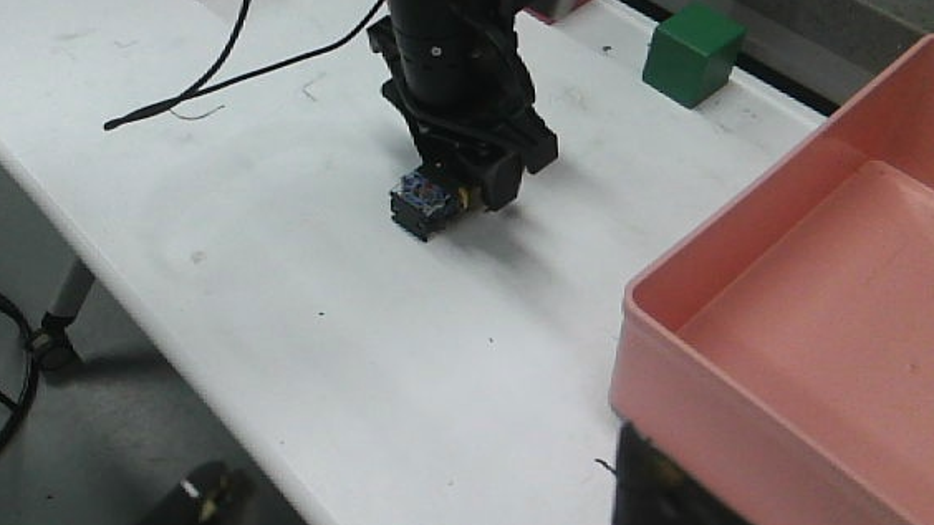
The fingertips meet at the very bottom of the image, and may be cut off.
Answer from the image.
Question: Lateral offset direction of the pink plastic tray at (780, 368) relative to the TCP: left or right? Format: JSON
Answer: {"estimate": "right"}

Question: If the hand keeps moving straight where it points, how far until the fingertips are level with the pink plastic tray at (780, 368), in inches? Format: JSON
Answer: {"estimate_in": 13.2}

